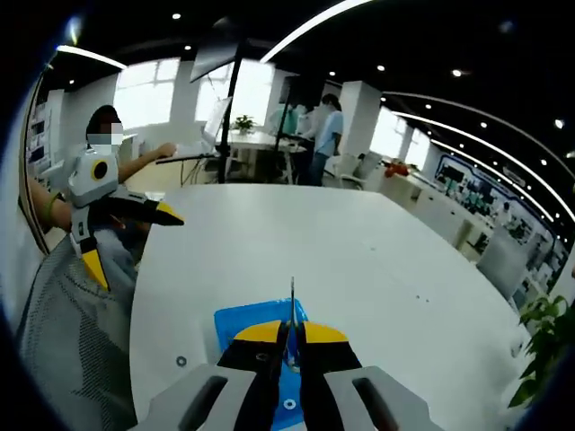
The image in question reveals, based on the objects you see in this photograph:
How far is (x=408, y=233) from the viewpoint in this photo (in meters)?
0.671

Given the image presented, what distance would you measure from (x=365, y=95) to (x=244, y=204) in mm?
3889

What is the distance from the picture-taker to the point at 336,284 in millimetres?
379

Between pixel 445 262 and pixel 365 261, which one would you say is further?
pixel 445 262

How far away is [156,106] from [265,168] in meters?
2.965

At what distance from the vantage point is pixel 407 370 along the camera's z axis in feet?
0.691

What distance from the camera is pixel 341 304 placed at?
1.090 feet

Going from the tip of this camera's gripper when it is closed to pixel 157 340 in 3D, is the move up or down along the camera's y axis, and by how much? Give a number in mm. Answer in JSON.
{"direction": "down", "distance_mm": 104}

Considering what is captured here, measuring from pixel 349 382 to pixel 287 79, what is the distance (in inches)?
83.53

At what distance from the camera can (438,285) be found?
417 mm

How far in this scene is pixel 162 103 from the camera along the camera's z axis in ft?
8.740

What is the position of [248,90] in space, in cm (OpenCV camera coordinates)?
(-89.7, -300.1, 323.6)

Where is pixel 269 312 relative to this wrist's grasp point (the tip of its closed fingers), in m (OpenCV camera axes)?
(-0.033, 0.059, 0.132)

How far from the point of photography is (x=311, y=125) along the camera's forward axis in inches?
85.98

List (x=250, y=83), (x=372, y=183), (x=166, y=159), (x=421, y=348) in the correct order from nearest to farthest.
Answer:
(x=421, y=348) < (x=166, y=159) < (x=372, y=183) < (x=250, y=83)

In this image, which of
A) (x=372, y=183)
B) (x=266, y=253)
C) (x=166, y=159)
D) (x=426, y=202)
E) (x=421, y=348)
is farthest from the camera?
(x=372, y=183)

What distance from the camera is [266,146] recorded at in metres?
1.928

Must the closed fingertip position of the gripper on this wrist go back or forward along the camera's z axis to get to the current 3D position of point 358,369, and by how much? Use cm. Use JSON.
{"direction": "back", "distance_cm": 7.3}

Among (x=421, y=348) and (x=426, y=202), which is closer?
(x=421, y=348)

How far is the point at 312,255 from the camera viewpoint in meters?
0.446

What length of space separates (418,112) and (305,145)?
3905 millimetres

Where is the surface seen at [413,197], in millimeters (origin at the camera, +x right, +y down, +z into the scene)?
(1967, -507, 2532)

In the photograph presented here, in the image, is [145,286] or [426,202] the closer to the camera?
[145,286]

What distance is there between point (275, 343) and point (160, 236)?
1.427 feet

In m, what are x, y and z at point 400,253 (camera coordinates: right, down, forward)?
(0.353, 0.079, 0.532)

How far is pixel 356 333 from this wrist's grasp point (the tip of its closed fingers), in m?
0.224

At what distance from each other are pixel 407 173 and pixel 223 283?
3209 mm
